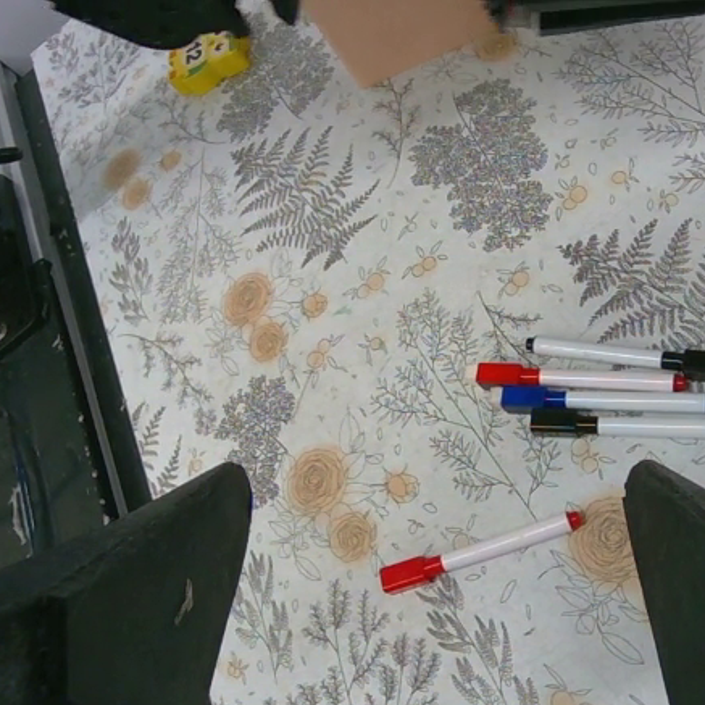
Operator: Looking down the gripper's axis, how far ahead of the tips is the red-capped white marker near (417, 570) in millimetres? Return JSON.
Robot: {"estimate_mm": 75}
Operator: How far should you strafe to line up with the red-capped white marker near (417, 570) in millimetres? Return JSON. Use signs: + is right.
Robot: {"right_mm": -11}
